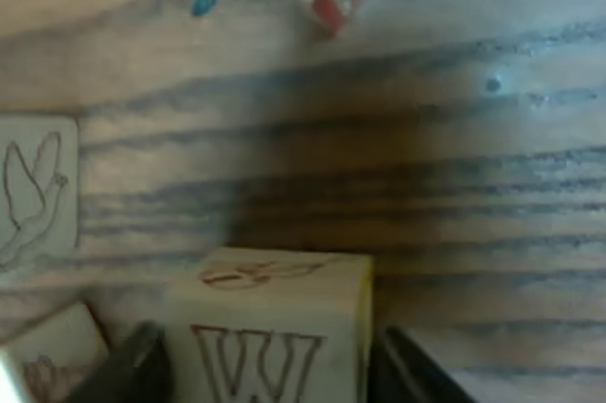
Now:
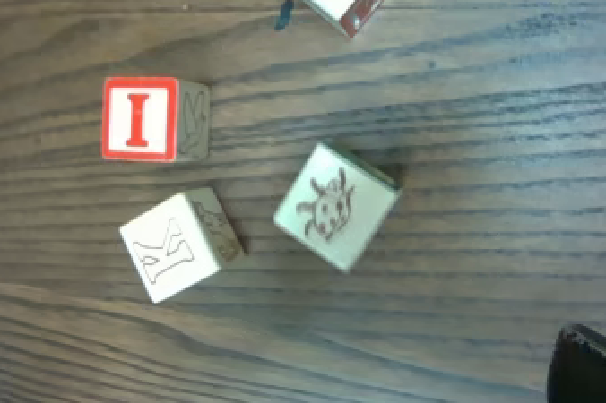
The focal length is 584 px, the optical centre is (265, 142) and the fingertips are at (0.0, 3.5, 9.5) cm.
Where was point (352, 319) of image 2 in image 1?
out of view
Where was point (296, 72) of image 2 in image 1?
[233, 96]
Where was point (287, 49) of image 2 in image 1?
[216, 51]
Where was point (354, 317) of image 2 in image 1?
out of view
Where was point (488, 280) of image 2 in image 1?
out of view
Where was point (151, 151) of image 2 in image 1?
out of view
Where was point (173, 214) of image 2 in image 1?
out of view
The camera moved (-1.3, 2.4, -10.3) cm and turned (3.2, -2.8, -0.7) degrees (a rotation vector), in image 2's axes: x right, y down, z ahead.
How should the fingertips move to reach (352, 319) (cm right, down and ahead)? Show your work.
Match in image 1: out of view, so can't triangulate
Depth ≈ 21.4 cm
Right of the camera = (x − centre x) × depth / focal length = (352 − 265) × 21.4 / 584 = 3.2 cm
Down from the camera = (y − centre y) × depth / focal length = (319 − 142) × 21.4 / 584 = 6.5 cm
Offset = (right, down, depth) − fingertips = (3.2, 6.5, 21.4) − (0.0, 3.5, 9.5) = (3.2, 3.0, 11.9) cm
Between the fingers? no
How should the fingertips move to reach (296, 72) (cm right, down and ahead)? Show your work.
Match in image 1: (233, 96)
Lens distortion: small
Corrected for the turn = (233, 96) rotated by (-3.2, 2.8, 0.7) degrees = (262, 129)
Shift in y = 129 − 72 = 57 px
Pixels from centre = 129 − 142 = -13 px
Depth = (focal length × move down − pixels from centre × move ahead) / shift = (584 × 2.4 − (-13) × (-10.3)) / 57 = (1401.6 − 133.9) / 57 = 1267.7 / 57 = 22.2 cm
Right of the camera = (x − centre x) × depth / focal length = (296 − 265) × 22.2 / 584 = 1.2 cm
Down from the camera = (y − centre y) × depth / focal length = (72 − 142) × 22.2 / 584 = -2.7 cm
Offset = (right, down, depth) − fingertips = (1.2, -2.7, 22.2) − (0.0, 3.5, 9.5) = (1.2, -6.2, 12.7) cm
Between the fingers? no
